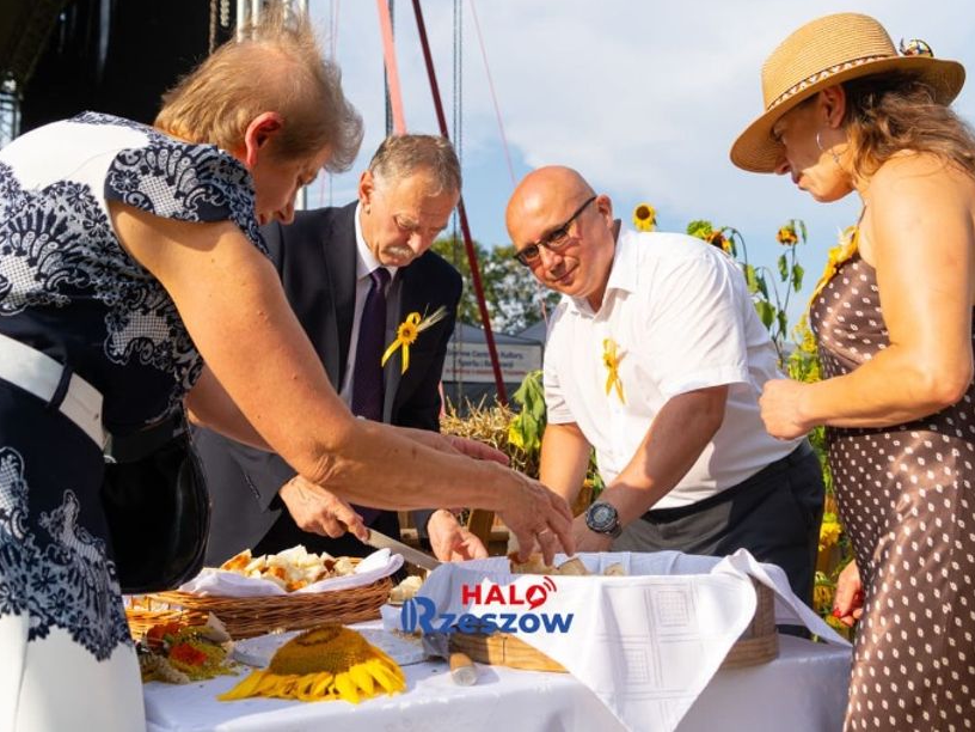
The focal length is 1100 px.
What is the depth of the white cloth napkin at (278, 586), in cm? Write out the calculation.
Opposite edges: (183, 585), (403, 565)
True size: about 33.6 cm
Size in the image = sqrt((403 - 183)^2 + (585 - 565)^2) = 221 px
Distance = focal length * true size / size in the image = 1100 * 33.6 / 221 = 167.2 cm
